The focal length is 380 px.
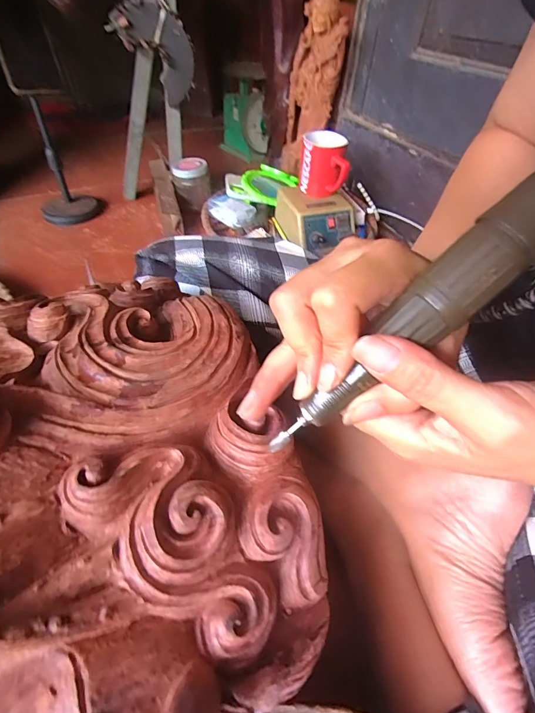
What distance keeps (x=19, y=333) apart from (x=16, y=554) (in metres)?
0.138

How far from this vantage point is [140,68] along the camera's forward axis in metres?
0.632

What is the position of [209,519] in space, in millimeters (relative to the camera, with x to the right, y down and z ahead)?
(-26, 72, 170)

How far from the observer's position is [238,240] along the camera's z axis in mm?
425

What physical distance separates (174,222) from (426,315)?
0.649 metres

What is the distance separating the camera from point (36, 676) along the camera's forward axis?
138 mm

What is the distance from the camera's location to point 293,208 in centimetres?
67.4

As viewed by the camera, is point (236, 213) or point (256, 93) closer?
point (236, 213)

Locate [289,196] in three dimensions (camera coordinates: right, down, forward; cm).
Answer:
(4.1, -30.3, 70.4)

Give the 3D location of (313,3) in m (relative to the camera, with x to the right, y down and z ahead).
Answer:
(0.082, -0.640, 0.668)

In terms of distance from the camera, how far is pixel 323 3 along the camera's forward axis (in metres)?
0.652

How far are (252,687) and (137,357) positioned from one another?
0.158 metres

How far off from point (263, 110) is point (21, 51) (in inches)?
20.38

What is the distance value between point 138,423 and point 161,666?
0.099 m

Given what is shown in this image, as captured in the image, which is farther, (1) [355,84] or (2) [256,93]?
(2) [256,93]

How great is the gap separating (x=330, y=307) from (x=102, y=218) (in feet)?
2.431

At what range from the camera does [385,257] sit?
16.1 cm

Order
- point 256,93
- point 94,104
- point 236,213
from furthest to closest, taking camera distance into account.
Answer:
point 94,104
point 256,93
point 236,213

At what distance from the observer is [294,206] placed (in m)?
0.677

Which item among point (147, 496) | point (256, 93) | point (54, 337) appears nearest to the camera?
point (147, 496)

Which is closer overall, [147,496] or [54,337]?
[147,496]

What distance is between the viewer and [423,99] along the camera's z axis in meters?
0.654

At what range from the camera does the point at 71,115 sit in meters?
1.066
